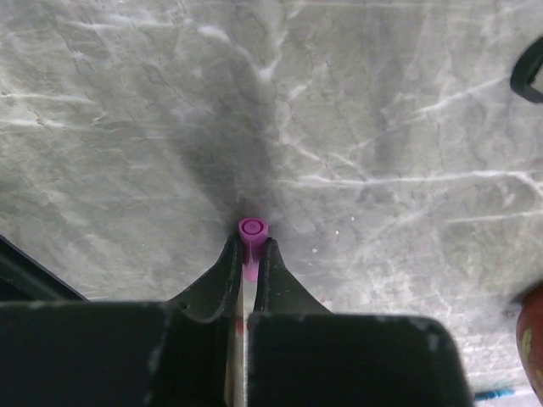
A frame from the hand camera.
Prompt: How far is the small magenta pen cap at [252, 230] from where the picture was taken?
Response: 139 mm.

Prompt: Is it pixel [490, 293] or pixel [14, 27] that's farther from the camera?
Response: Pixel [490, 293].

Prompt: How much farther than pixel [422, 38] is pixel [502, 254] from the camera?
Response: 97 mm.

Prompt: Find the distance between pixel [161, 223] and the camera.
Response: 138 mm.

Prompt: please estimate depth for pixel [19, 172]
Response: 111 mm.

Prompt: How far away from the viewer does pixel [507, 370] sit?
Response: 381 mm.

